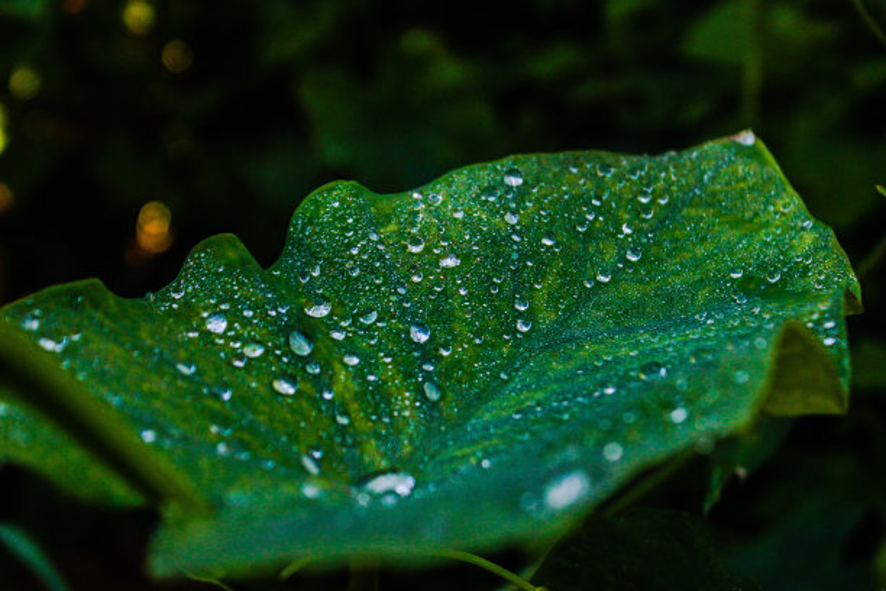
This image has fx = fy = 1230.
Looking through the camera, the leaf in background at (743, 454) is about thirty-two centimetres away.
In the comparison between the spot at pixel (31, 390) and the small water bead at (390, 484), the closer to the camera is the spot at pixel (31, 390).
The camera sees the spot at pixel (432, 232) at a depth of twenty-seven centimetres.
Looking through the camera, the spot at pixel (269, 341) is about twenty-five centimetres away.
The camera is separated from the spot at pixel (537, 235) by twenty-seven centimetres.
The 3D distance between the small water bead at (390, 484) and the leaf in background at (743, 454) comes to thirteen centimetres.
